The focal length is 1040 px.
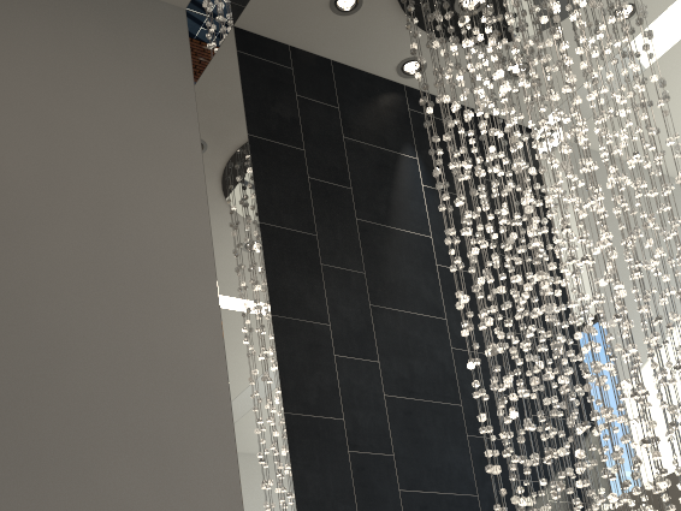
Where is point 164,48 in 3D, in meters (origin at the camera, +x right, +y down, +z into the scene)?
(-0.95, -1.06, 6.13)

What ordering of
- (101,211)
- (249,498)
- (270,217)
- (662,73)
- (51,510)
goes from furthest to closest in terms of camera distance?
(662,73) > (270,217) > (101,211) > (249,498) > (51,510)

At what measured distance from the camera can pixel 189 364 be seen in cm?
515

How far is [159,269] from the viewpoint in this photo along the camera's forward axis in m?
5.35

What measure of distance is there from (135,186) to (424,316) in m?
1.79

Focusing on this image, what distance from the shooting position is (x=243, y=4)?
6.40 meters

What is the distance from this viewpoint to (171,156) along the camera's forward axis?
5773 millimetres

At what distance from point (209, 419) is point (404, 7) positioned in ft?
8.63

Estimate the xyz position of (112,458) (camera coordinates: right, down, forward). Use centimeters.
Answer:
(-104, 90, 466)

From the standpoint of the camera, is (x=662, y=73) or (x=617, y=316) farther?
(x=662, y=73)

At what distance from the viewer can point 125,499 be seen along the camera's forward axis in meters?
4.59

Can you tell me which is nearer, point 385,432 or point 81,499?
point 81,499

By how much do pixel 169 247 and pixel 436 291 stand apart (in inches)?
67.7

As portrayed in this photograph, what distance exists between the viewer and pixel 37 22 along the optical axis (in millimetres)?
5741

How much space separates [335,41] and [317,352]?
206 cm

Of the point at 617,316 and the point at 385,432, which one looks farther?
the point at 385,432

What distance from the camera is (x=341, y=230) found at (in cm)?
619

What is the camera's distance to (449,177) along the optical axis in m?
6.96

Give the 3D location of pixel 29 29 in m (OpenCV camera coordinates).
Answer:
(-1.54, -1.07, 5.69)

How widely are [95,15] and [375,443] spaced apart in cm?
266

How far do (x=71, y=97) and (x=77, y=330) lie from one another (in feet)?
4.24

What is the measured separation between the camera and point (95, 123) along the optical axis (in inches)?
221

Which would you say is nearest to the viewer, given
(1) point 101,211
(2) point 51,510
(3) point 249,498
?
(2) point 51,510
